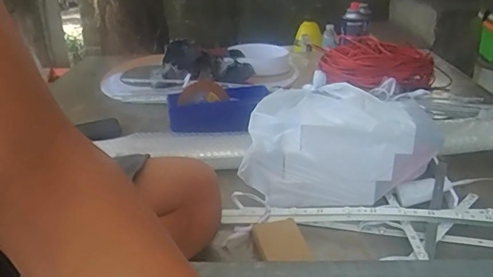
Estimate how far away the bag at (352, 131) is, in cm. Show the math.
Edge pixels: (252, 139), (443, 139)
Actual span ≈ 30.8 cm
Span in pixels = 443 - 252 = 191 px
Focal length ≈ 450 px
Distance = focal length × actual span / span in pixels = 450 × 30.8 / 191 = 72.6 cm
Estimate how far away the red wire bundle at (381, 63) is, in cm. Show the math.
Edge pixels: (319, 61), (433, 62)
Actual span ≈ 31.4 cm
Span in pixels = √((433 - 319)² + (62 - 61)²) = 114 px
Distance = focal length × actual span / span in pixels = 450 × 31.4 / 114 = 123.9 cm
